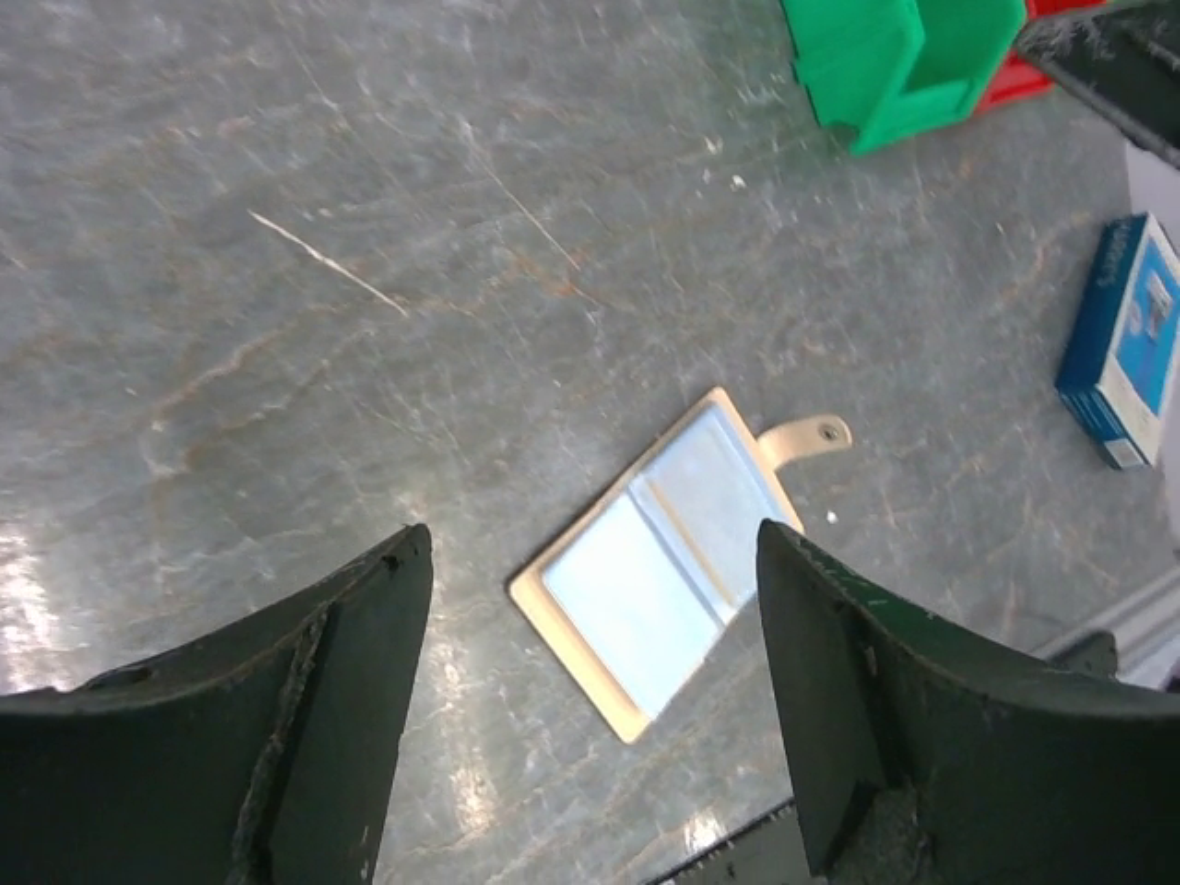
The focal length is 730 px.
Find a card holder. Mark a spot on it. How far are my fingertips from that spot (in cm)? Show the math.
Where the fingertips would meet: at (591, 540), depth ≈ 14.9 cm
Card holder: at (664, 554), depth ≈ 36.1 cm
Ahead = object depth - fingertip depth = 36.1 - 14.9 = 21.2 cm
Right of the fingertips ≈ 3.4 cm
Down from the fingertips ≈ 3.5 cm
Straight-line distance = √(ahead² + right² + down²) = √(21.2² + 3.4² + 3.5²) = 21.8 cm
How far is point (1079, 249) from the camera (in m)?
0.609
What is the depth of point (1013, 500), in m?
0.540
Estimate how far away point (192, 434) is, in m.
0.261
